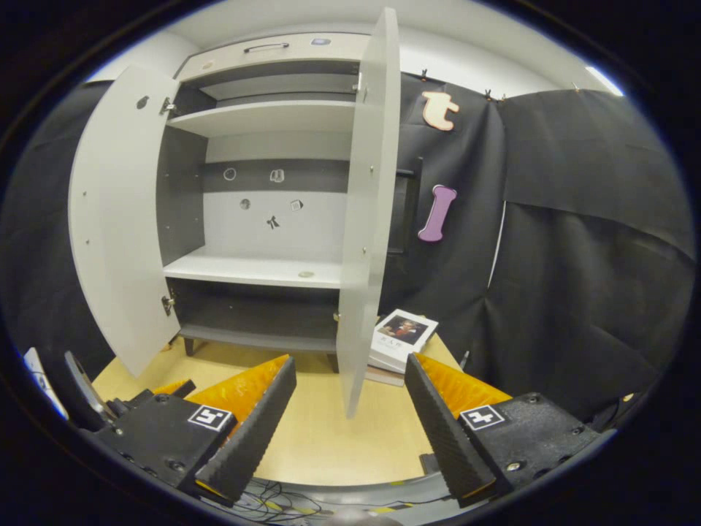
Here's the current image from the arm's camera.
The extra depth of the white cover at (399, 340) over the point at (244, 396) is 60.4 cm.
Between the point at (359, 367) and the point at (487, 167), the one more in the foreground is the point at (359, 367).
The depth of the point at (488, 171) is 90.4 cm.
From the look of it, the point at (438, 199) is 98.1 cm from the camera.
The actual distance between the white cover at (399, 340) and the point at (487, 167) is close to 96.7 cm.
